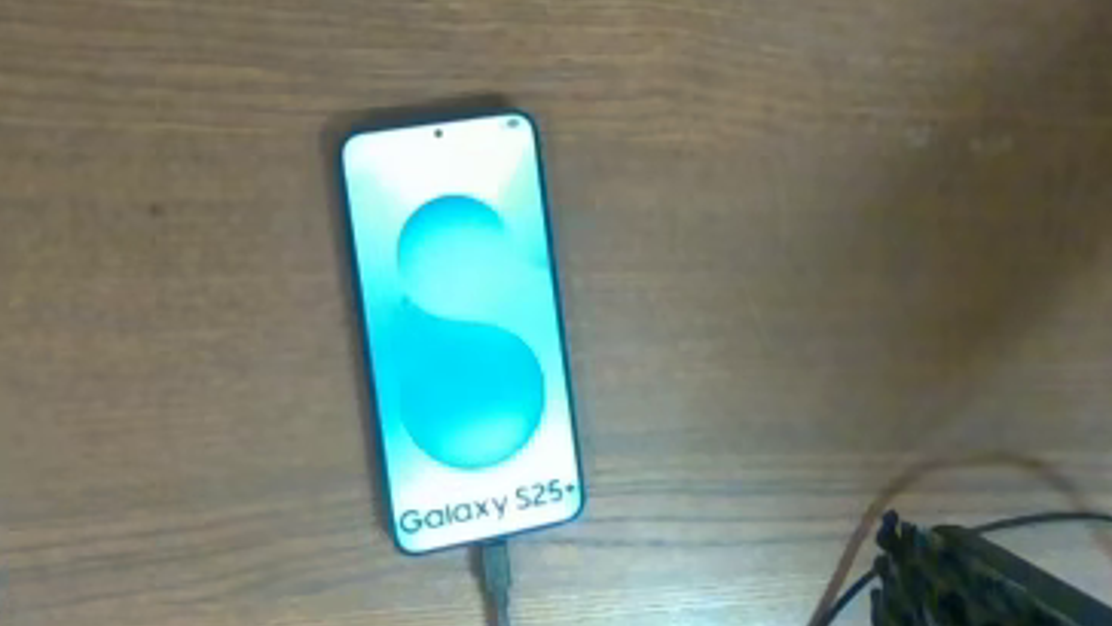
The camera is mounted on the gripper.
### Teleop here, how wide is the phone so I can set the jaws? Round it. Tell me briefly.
Approximately 7 centimetres.

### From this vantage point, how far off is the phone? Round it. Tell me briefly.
36 centimetres, roughly.

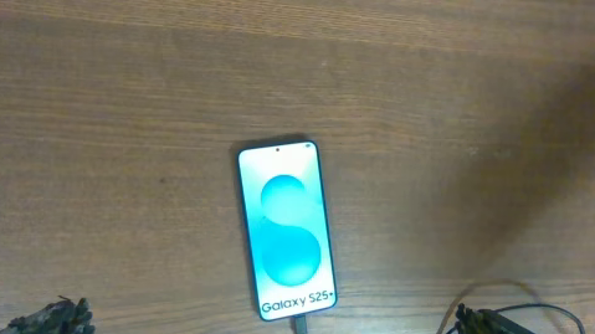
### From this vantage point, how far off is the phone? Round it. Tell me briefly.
36 centimetres, roughly.

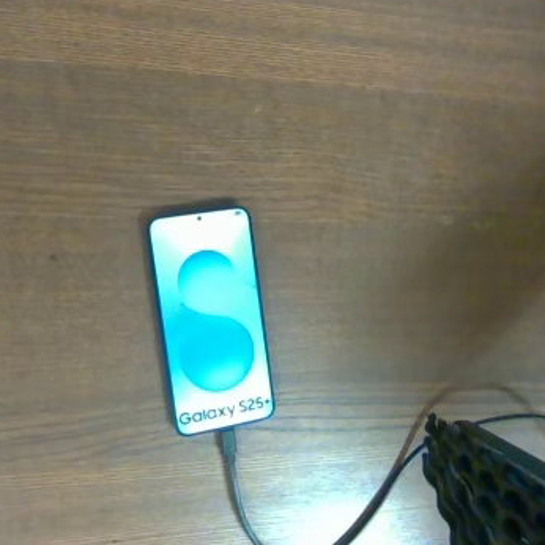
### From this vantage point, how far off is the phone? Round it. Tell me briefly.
36 centimetres, roughly.

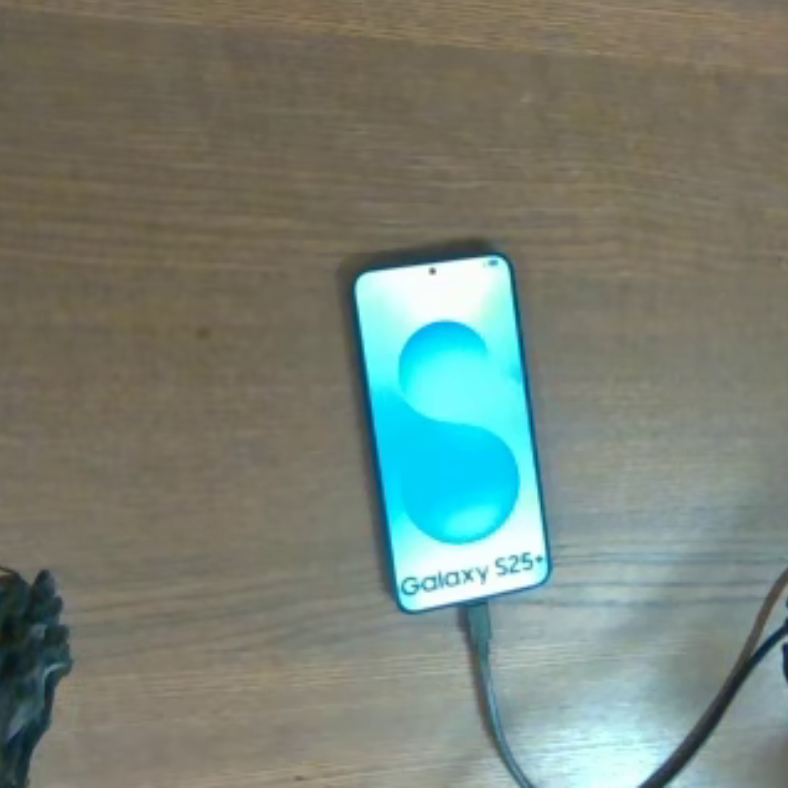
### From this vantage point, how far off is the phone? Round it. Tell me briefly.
36 centimetres, roughly.

